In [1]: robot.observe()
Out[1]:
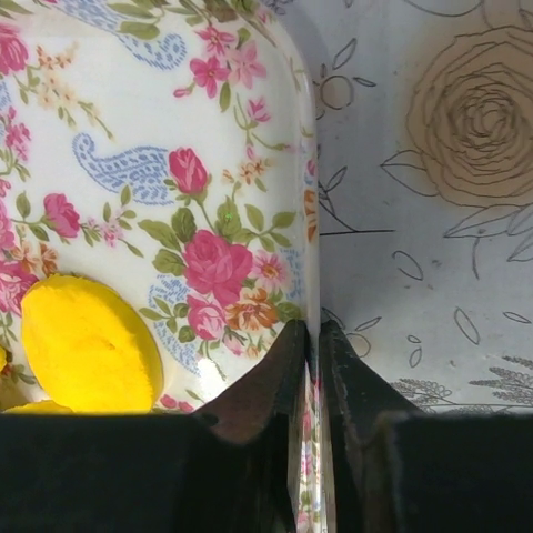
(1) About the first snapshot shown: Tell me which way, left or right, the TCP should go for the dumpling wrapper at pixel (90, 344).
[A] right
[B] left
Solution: B
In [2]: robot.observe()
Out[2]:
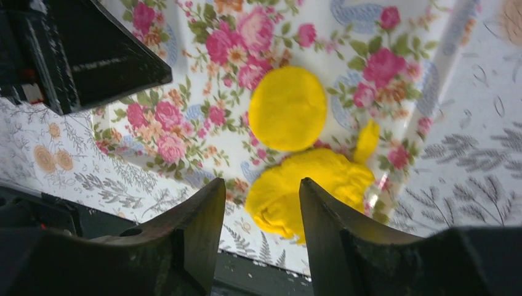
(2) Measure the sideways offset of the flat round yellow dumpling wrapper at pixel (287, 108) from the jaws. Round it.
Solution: Right: 2 centimetres
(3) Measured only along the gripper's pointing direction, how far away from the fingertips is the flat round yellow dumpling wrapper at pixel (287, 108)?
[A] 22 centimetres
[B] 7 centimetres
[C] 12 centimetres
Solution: B
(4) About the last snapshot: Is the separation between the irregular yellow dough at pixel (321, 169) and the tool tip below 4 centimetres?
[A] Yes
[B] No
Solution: B
